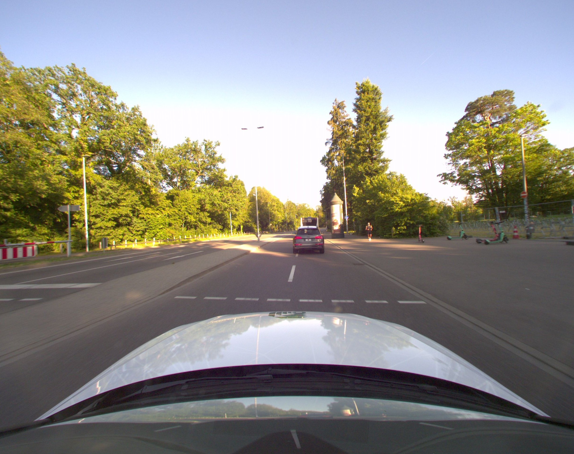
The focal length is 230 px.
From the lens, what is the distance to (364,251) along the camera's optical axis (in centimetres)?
1388

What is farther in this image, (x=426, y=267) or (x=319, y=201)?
(x=319, y=201)

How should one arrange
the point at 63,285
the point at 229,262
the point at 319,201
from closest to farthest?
the point at 63,285 < the point at 229,262 < the point at 319,201

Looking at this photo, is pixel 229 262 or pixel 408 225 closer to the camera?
pixel 229 262

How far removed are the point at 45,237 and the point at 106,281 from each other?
2295 centimetres

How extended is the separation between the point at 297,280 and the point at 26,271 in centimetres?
1296

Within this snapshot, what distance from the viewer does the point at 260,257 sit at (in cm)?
1224

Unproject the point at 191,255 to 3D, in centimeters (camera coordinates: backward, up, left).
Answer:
(-1471, -181, 624)

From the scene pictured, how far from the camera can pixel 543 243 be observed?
11.5m

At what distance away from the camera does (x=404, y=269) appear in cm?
795

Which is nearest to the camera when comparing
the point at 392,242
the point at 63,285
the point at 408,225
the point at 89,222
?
the point at 63,285

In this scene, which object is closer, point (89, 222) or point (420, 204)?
point (420, 204)

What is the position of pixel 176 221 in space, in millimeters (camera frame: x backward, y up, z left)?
(-41746, 925, 20455)

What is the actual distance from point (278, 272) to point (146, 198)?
37.5 m

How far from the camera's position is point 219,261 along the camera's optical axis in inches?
406

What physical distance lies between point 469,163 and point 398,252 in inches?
1503

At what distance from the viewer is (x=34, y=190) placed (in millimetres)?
19342

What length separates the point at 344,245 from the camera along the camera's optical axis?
708 inches

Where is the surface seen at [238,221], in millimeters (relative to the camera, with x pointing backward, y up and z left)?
(-65207, 1518, 14161)

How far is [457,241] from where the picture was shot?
15488 millimetres

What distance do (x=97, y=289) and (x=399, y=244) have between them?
1612 cm

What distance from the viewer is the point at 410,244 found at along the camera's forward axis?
51.6 ft

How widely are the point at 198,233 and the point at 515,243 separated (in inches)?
1822
